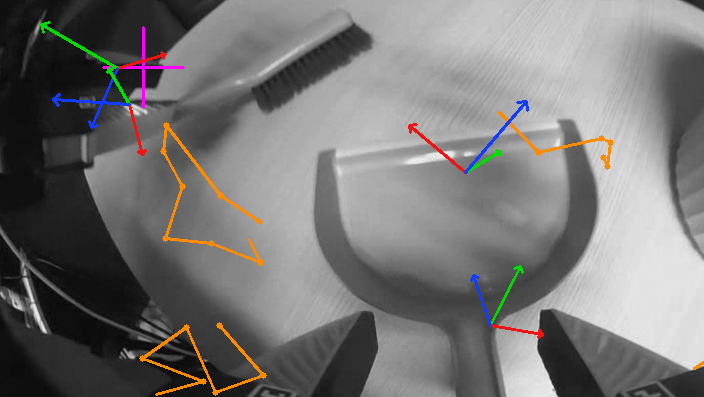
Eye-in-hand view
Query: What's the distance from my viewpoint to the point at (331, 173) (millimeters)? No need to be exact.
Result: The point at (331, 173) sits about 262 millimetres away.
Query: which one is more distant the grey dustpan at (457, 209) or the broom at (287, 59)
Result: The broom is further.
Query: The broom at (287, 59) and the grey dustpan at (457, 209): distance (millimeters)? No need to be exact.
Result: Estimated: 219 millimetres.
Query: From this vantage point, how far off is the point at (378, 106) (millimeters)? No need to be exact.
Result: Roughly 286 millimetres.
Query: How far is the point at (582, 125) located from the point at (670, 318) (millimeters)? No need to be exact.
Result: 196 millimetres
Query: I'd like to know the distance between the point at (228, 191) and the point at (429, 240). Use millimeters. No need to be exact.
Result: I get 204 millimetres.
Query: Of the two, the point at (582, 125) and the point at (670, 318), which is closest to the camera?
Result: The point at (670, 318) is nearer the lens.
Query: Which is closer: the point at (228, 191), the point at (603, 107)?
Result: Pretty sure it's the point at (603, 107).
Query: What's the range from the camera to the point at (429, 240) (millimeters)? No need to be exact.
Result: Approximately 227 millimetres.
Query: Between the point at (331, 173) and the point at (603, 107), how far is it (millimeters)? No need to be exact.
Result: About 243 millimetres apart.
